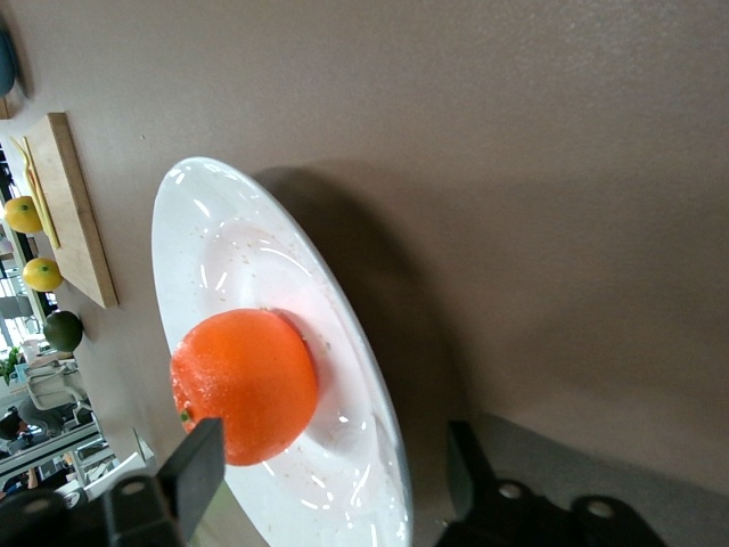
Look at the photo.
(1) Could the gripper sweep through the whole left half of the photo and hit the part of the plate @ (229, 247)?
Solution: yes
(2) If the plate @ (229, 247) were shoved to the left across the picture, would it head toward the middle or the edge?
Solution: the edge
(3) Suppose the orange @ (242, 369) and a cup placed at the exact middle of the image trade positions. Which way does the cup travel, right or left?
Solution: left
